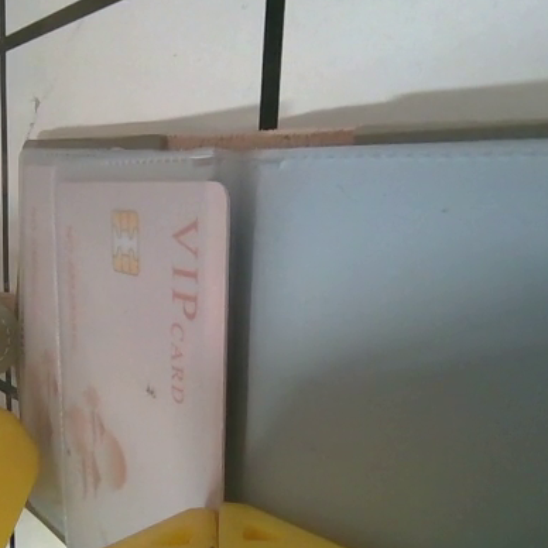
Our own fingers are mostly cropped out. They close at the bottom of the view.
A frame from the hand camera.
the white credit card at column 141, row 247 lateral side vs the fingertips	Left.
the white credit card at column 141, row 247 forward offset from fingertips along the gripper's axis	25 mm.
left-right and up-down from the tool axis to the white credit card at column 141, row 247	13 mm left, 42 mm up.
